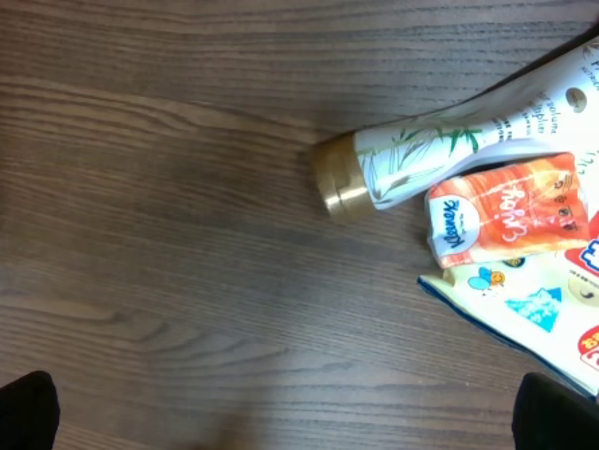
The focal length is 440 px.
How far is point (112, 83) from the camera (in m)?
0.28
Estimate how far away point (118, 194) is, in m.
0.31
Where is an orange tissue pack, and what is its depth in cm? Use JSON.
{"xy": [513, 208], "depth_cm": 23.2}
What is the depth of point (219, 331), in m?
0.33
